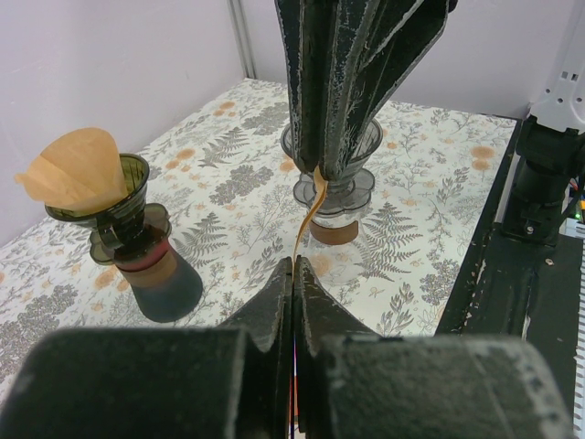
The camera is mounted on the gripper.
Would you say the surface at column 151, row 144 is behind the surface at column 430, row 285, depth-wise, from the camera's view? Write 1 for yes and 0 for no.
1
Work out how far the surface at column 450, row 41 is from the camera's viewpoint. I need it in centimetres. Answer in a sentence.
From the viewpoint of this photo, the surface at column 450, row 41 is 73.5 centimetres away.
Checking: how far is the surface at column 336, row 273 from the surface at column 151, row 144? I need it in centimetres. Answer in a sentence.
The 3D distance between the surface at column 336, row 273 and the surface at column 151, row 144 comes to 56.4 centimetres.
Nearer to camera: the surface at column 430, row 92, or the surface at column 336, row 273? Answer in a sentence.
The surface at column 430, row 92 and the surface at column 336, row 273 differ in depth, and the closer of them is the surface at column 336, row 273.
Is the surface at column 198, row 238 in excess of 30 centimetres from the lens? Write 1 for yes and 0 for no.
1
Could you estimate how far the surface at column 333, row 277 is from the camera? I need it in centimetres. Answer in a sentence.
The surface at column 333, row 277 is at a depth of 50.1 centimetres.
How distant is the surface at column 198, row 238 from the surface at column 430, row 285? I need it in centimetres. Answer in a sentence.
The vector from the surface at column 430, row 285 to the surface at column 198, row 238 has a length of 36.1 centimetres.
